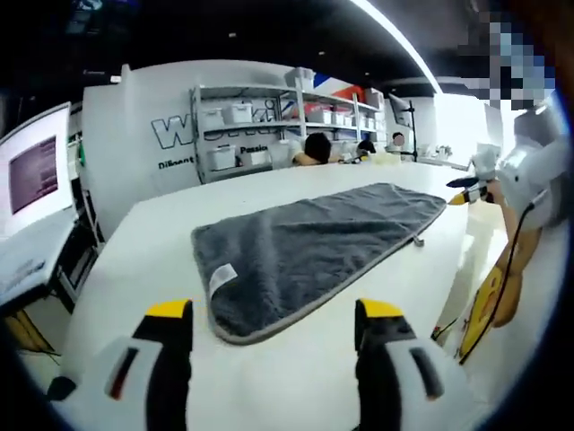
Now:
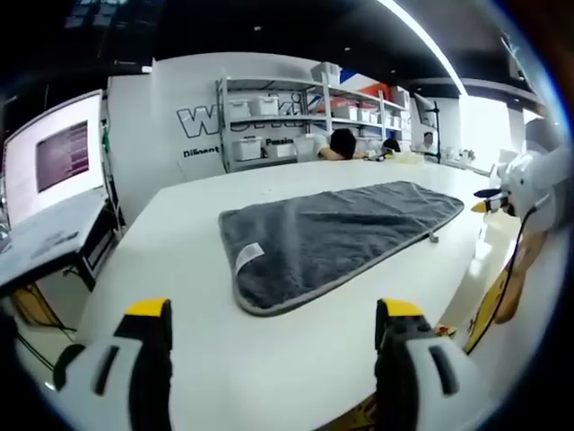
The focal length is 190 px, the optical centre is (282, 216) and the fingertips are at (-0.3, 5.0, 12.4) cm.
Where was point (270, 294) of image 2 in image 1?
[247, 320]
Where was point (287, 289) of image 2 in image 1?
[265, 314]
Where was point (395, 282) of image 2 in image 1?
[381, 294]
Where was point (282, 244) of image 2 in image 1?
[257, 262]
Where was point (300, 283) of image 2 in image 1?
[279, 305]
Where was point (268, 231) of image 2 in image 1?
[243, 248]
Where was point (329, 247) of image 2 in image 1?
[308, 262]
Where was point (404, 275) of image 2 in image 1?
[391, 285]
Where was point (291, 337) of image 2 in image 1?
[274, 365]
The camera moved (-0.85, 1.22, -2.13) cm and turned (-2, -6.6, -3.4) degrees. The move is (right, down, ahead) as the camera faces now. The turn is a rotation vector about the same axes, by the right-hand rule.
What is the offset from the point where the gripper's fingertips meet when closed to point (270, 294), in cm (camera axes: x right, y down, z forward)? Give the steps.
In image 1: (247, 320)
Lens distortion: too large to triangulate
Depth: about 20.6 cm
Right of the camera: about -1.4 cm
Down from the camera: about 9.0 cm
Offset = (right, down, depth) - fingertips = (-1.4, 9.0, 20.6) - (-0.3, 5.0, 12.4) = (-1.1, 4.0, 8.2) cm
Would the fingertips close on that exact spot? no
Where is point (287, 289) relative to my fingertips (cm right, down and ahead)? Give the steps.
In image 1: (265, 314)
Lens distortion: too large to triangulate
Depth: about 21.1 cm
Right of the camera: about 0.5 cm
Down from the camera: about 8.6 cm
Offset = (right, down, depth) - fingertips = (0.5, 8.6, 21.1) - (-0.3, 5.0, 12.4) = (0.8, 3.6, 8.7) cm
Would the fingertips close on that exact spot? no
